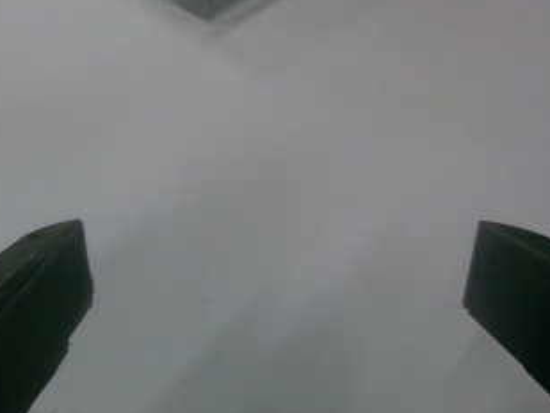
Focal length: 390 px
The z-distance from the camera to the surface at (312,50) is 23 cm.
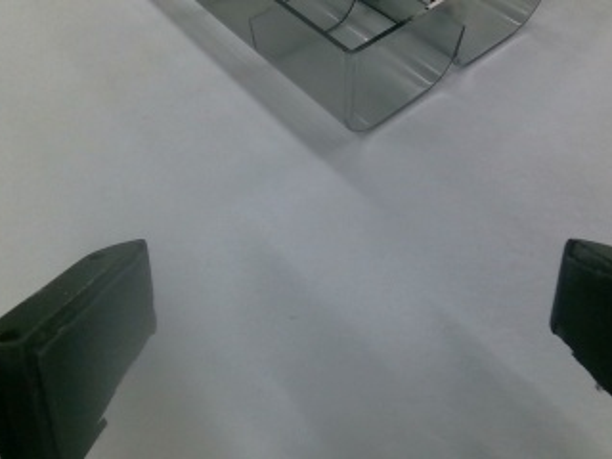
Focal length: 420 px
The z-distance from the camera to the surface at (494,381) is 12 cm.
